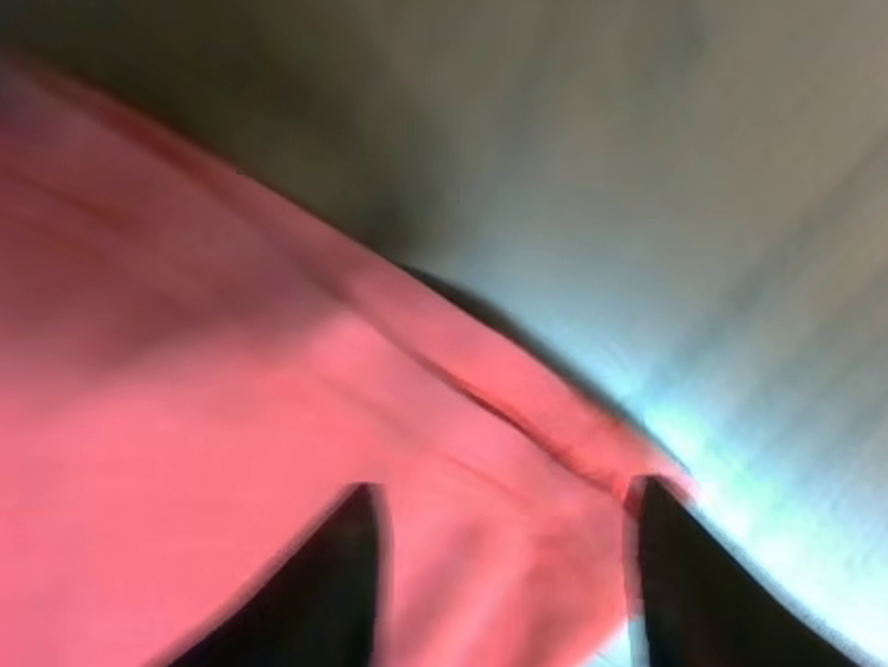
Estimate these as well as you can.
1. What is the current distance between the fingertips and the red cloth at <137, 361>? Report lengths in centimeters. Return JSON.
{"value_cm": 7.9}
